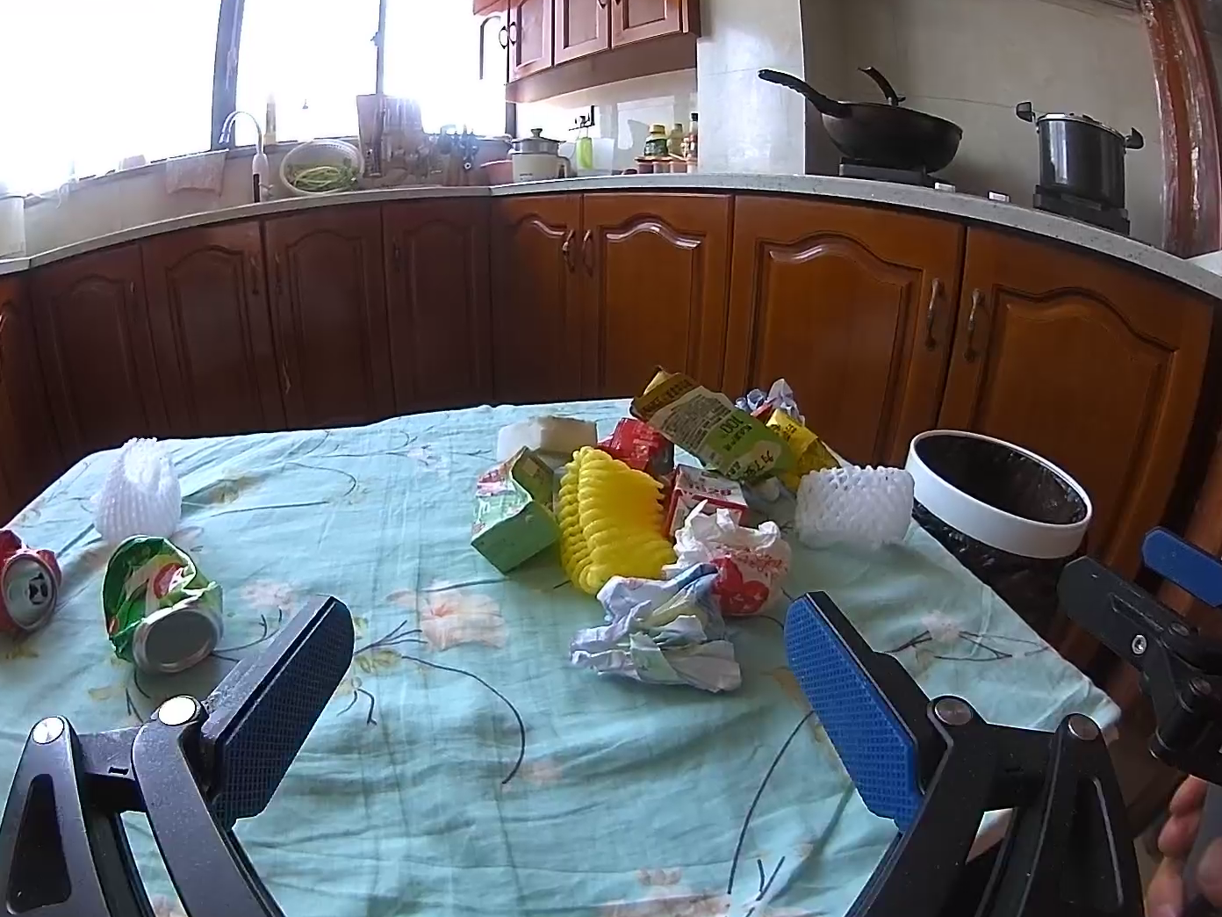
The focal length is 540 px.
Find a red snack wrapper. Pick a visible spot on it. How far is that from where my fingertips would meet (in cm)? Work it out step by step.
Where the fingertips would meet: pixel (563, 586), depth ≈ 13.1 cm
Red snack wrapper: pixel (636, 444), depth ≈ 40.4 cm
Ahead = object depth - fingertip depth = 40.4 - 13.1 = 27.3 cm
Right of the fingertips ≈ 5.4 cm
Down from the fingertips ≈ -3.6 cm
Total distance = sqrt(ahead^2 + right^2 + down^2) = sqrt(27.3^2 + 5.4^2 + (-3.6)^2) = 28.1 cm
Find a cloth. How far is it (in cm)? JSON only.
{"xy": [446, 864], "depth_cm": 15.1}
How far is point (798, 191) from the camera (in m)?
0.81
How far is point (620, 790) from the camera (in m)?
0.18
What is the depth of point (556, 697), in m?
0.23
